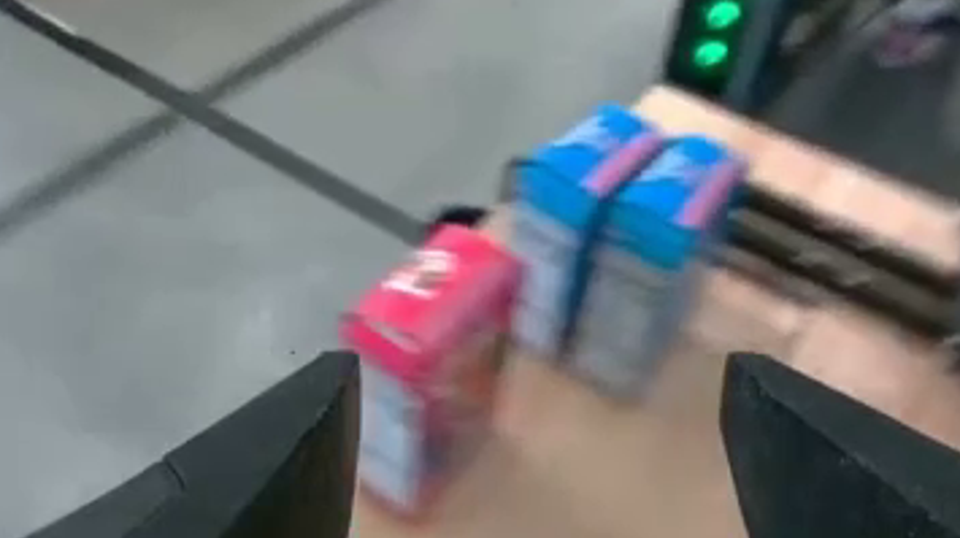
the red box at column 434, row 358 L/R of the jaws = left
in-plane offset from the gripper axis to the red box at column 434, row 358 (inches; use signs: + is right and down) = -1.0, 3.9
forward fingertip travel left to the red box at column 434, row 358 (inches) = 7.9
